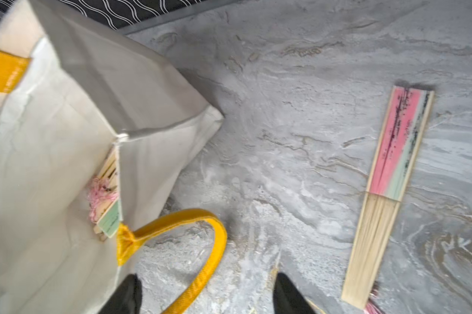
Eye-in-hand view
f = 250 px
Would the jaws have to travel up or down in the wrist-cam image to be aimed directly at the yellow handle?

Down

Is the bag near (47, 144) beyond where the jaws end up after a 16 inches advance along their pointing direction? Write 1 for yes and 0 for no.

0

Tell me the sideways offset of the bag relative to the end effector.

Left by 7 inches

Tell me whether the yellow handle sits left of the fingers. Write 1 for yes and 0 for no.

1

Determine the axial distance between the fingertips and the yellow handle.

Roughly 5 inches

